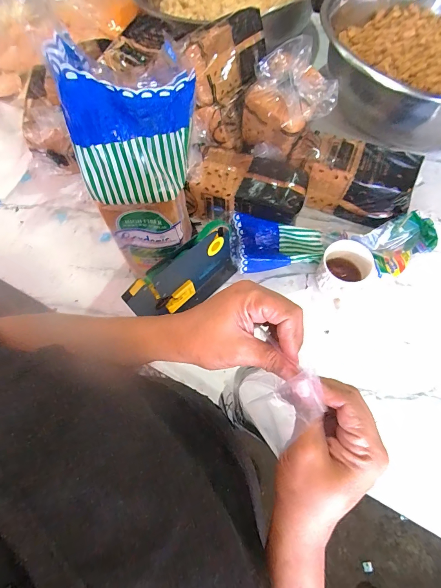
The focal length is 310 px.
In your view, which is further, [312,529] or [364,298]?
[364,298]

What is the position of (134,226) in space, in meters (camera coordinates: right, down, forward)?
(-0.133, -0.104, 0.483)

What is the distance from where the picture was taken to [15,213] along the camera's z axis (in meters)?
0.74

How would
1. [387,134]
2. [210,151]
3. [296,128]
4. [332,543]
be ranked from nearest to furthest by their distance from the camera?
1. [296,128]
2. [210,151]
3. [387,134]
4. [332,543]

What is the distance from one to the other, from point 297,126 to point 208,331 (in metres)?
0.48

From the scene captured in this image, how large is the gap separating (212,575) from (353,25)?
3.773 ft

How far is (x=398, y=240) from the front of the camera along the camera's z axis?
2.008 feet

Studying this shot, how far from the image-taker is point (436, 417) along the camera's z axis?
50.5cm

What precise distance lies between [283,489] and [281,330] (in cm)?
11.1

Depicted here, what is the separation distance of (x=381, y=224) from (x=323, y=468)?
0.55 meters

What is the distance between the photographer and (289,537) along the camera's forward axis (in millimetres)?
215

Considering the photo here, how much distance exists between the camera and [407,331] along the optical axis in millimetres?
577

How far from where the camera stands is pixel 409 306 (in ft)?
1.94

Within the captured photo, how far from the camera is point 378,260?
0.63 meters

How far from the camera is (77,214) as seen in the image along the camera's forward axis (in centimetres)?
73.4

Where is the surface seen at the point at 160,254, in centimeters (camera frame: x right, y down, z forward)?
(-10.4, -6.9, 54.2)

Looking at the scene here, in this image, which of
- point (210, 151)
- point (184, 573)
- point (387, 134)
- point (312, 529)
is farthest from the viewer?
point (387, 134)

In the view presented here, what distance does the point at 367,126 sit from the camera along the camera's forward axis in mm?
734

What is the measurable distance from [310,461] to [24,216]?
31.24 inches

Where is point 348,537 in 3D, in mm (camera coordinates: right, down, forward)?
(436, 826, 1057)

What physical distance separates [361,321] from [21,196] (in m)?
0.82

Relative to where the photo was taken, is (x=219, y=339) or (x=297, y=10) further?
(x=297, y=10)

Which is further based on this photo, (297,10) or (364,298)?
(297,10)
